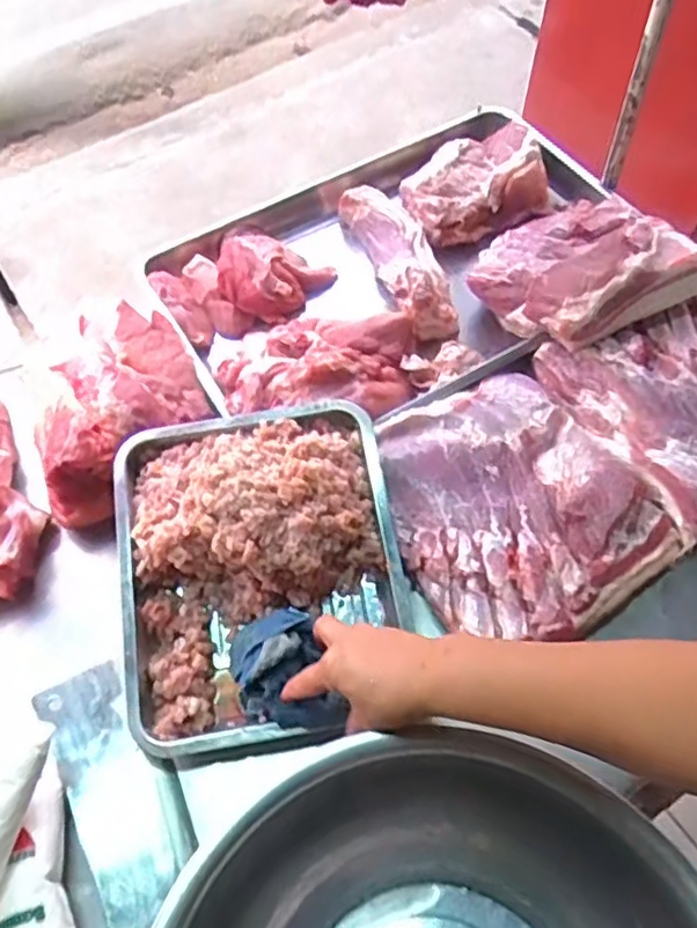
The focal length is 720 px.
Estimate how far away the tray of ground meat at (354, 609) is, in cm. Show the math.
Endpoints: (267, 410), (267, 753)
True span ≈ 31.7 cm
Span in the image = 753 - 410 = 343 px
Distance = focal length × true span / span in the image = 720 × 31.7 / 343 = 66.5 cm
